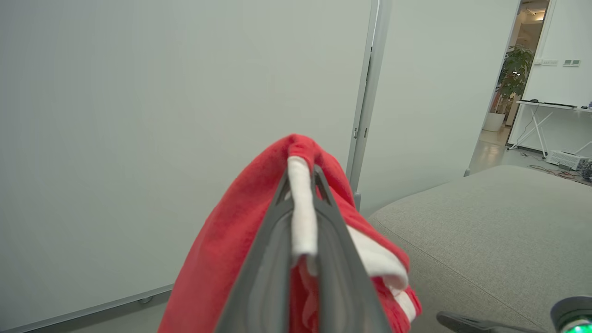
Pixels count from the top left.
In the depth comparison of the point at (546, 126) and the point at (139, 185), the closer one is the point at (139, 185).
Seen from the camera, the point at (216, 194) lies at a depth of 58.7 centimetres.
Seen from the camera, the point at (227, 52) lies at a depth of 49.1 centimetres.
